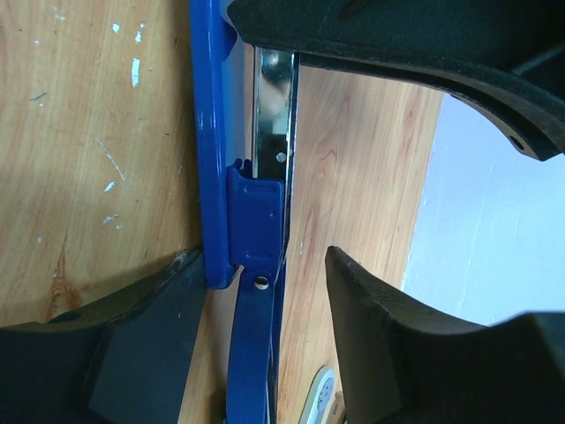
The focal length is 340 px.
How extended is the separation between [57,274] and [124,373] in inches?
1.94

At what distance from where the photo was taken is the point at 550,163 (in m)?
0.447

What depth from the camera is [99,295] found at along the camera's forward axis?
11.6cm

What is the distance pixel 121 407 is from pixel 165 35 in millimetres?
112

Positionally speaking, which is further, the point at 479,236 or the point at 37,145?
the point at 479,236

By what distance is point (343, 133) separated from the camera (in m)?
0.255

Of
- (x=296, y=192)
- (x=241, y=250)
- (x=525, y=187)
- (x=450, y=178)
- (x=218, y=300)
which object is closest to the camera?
(x=241, y=250)

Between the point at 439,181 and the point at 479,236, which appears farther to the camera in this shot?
the point at 439,181

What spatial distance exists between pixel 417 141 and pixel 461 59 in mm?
373

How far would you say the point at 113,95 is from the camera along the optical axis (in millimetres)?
107

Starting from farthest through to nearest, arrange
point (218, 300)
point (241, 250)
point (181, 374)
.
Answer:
1. point (218, 300)
2. point (241, 250)
3. point (181, 374)

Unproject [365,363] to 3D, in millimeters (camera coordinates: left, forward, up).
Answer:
(-21, 84, -38)

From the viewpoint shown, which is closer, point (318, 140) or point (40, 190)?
point (40, 190)

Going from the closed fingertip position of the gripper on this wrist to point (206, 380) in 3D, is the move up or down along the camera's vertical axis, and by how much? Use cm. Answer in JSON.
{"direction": "down", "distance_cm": 6.7}

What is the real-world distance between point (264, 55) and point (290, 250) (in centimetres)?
13.2

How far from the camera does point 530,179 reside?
457mm

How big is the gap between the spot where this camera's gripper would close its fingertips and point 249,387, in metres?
0.059

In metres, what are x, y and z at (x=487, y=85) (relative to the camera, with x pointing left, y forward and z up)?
(-0.056, 0.092, 0.034)

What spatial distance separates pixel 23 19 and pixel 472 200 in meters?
0.533

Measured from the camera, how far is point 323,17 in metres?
0.104

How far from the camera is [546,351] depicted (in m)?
0.032

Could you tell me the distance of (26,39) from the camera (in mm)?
86

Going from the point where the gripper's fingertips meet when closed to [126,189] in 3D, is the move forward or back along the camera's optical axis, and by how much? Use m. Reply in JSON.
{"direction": "back", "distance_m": 0.032}

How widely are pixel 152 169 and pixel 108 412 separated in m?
0.079

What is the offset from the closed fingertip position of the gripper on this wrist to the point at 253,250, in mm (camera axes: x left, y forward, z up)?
(4, -13, 4)

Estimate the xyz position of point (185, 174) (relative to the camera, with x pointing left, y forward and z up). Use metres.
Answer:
(0.038, 0.137, 0.014)

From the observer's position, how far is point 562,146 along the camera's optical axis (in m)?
0.101
